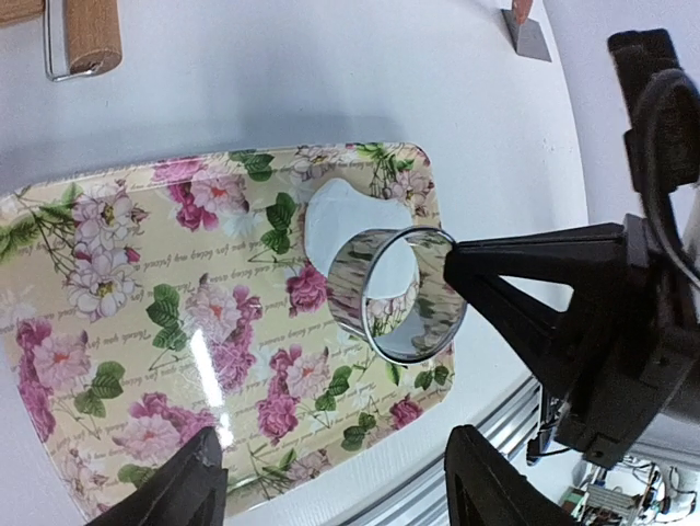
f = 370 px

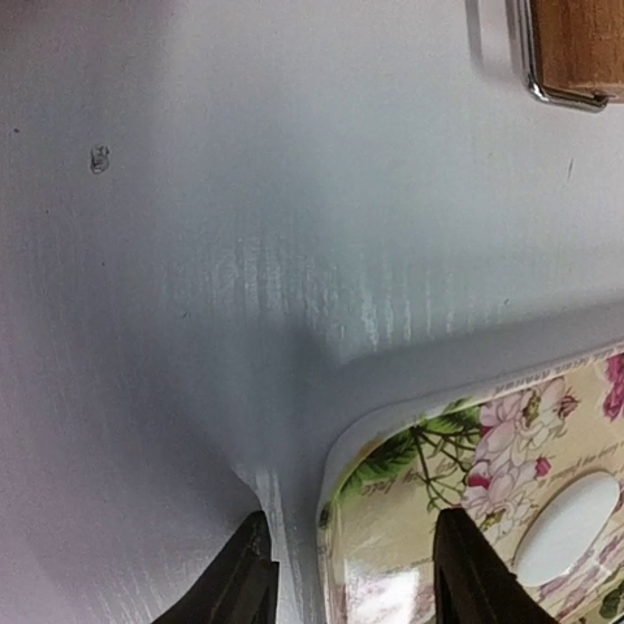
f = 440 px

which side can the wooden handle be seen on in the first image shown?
left
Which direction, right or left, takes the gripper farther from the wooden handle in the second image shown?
left
